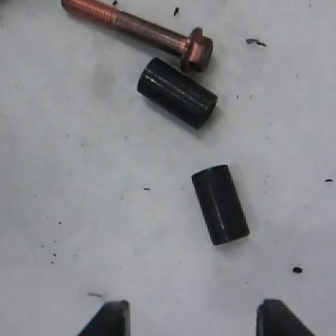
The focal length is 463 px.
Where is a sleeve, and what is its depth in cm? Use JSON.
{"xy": [221, 203], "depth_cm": 20.9}
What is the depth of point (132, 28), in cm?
21.8
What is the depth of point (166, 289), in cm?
22.6
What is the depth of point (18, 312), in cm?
22.7
